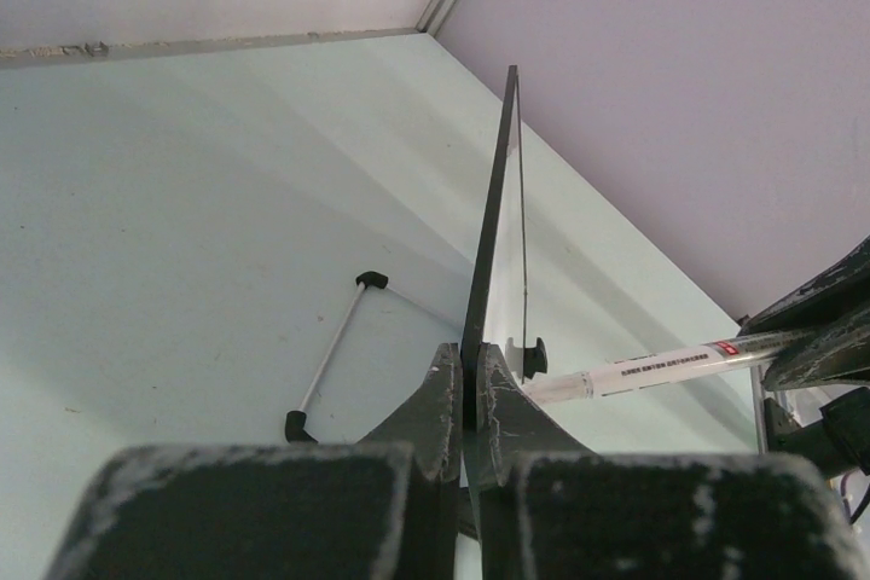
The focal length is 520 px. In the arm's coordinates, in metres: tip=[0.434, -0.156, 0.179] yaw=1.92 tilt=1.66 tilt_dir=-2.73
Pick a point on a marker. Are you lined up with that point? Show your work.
Marker: pixel (680, 365)
Going straight down, the gripper lands at: (275, 551)
Offset right in the image ≈ 0.065 m
Offset up in the image ≈ 0.010 m
Image right, in the arm's axes = (cos(yaw), sin(yaw)) = (cos(1.92), sin(1.92)) = (-0.342, 0.940)
Image up, in the arm's axes = (-sin(yaw), cos(yaw)) = (-0.940, -0.342)
Move = offset right × image right + offset up × image up = 0.065 × (-0.342, 0.940) + 0.010 × (-0.940, -0.342) = (-0.032, 0.058) m
Target = tip + move = (0.434, -0.156) + (-0.032, 0.058) = (0.402, -0.098) m
Distance to move = √((-0.032)² + 0.058²) = 0.066 m
Lined up (within 0.02 m)? 0.066 ≥ 0.02, so no
